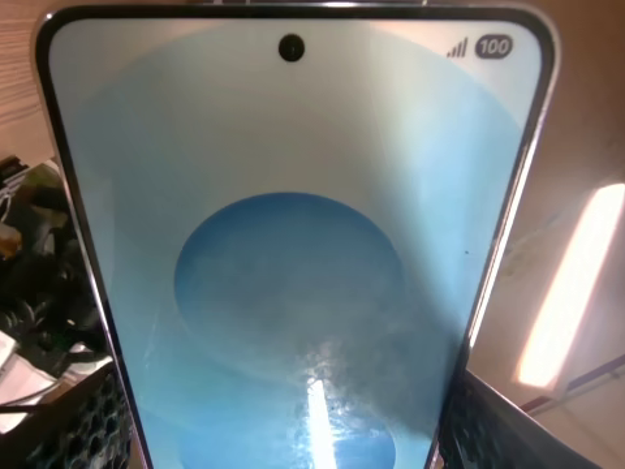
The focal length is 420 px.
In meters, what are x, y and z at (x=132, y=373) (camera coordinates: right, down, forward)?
(-0.036, 0.028, 0.081)

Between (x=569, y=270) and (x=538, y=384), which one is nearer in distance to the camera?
(x=569, y=270)

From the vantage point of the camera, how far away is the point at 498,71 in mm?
60

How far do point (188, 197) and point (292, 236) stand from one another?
1.8 centimetres

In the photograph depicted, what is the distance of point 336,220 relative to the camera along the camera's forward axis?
69mm

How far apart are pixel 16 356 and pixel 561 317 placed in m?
2.787

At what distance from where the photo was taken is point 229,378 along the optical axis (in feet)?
0.272

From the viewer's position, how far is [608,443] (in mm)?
2565

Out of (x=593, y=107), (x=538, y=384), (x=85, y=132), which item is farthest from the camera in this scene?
(x=538, y=384)

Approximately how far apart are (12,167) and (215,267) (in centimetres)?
57.8

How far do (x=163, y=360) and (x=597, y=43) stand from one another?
7.833 feet

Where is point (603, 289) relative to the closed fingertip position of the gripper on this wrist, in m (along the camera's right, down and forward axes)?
(1.768, 0.303, 2.553)

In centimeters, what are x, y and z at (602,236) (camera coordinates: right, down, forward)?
(166.0, 1.2, 250.8)

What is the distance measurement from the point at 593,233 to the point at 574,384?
3.151ft

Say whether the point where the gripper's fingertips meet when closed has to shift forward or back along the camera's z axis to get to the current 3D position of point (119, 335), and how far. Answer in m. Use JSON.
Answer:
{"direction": "back", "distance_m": 0.017}

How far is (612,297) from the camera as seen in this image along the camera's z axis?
103.41 inches

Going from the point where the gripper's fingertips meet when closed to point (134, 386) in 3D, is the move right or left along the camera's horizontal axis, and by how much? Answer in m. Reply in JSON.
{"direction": "left", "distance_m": 0.029}

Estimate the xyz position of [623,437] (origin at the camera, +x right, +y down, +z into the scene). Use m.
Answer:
(1.791, 1.172, 2.526)

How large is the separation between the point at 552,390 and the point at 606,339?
450 millimetres

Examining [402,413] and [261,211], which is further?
[402,413]

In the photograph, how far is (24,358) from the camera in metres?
0.430

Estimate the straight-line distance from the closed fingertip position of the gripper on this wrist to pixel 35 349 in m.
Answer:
0.439

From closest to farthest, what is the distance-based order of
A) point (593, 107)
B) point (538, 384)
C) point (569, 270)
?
point (593, 107)
point (569, 270)
point (538, 384)

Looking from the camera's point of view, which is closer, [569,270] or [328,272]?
[328,272]

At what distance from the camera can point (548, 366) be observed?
259.7cm

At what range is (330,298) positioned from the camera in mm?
76

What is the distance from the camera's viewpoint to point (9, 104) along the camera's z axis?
0.407 meters
